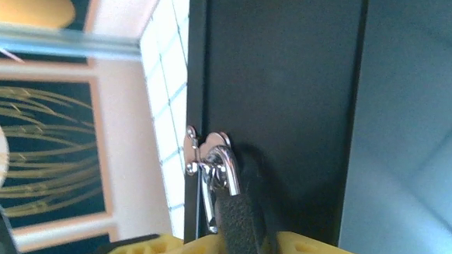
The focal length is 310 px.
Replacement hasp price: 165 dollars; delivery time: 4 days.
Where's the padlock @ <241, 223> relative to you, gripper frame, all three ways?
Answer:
0.002 m to the left, 0.020 m up and 0.010 m back, gripper frame.
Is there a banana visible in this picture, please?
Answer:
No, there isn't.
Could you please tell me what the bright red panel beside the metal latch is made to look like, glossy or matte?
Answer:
The panel is dark grey or black, not red.
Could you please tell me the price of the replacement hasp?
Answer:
The replacement hasp costs 165 dollars.
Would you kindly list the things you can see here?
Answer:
Dark panels, a metal latch with a shackle, white tiles, golden wires, yellow gripper parts.
